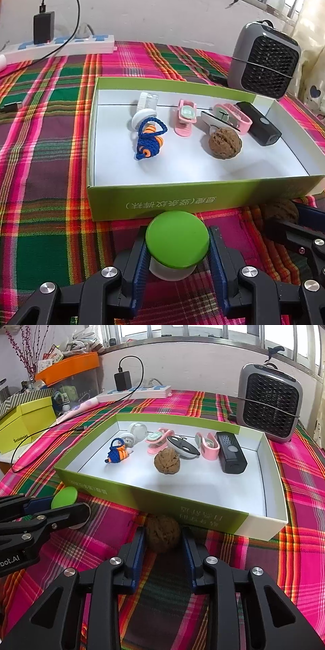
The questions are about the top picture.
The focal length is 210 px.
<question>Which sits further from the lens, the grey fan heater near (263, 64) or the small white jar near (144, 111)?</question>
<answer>grey fan heater</answer>
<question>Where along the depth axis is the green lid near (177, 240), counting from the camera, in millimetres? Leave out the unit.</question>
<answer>103</answer>
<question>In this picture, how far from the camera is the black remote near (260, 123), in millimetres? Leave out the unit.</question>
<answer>226</answer>
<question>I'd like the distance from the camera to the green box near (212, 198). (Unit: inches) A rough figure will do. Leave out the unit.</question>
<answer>5</answer>
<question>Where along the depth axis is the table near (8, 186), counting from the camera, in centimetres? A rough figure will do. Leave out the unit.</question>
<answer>12</answer>
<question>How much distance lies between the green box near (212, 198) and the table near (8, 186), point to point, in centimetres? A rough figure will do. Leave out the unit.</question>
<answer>16</answer>
